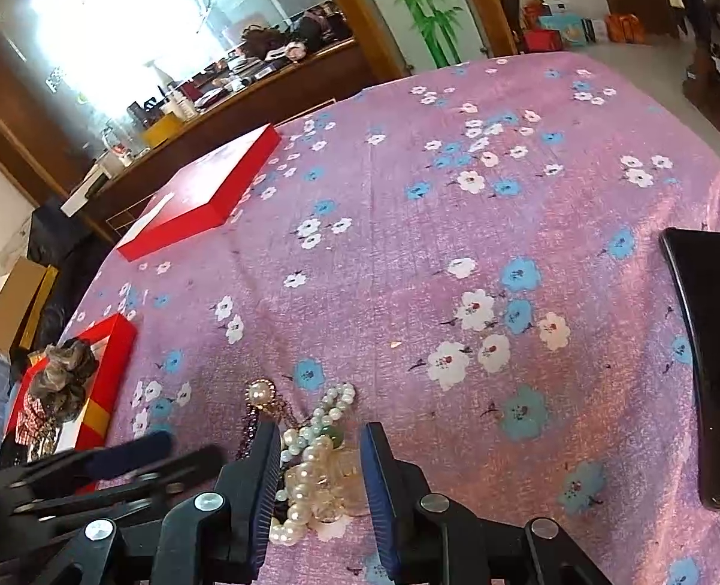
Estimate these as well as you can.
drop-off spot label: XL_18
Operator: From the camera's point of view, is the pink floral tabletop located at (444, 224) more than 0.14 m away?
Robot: yes
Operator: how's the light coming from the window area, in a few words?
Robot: very bright and blown out
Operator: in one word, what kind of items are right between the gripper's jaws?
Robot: jewelry
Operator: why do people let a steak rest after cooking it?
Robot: so it keeps its juices
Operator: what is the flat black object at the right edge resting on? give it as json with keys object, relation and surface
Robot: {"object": "flat black object", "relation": "on", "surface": "floral cloth"}
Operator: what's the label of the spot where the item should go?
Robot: the item should go to the spot labeled XL_18.
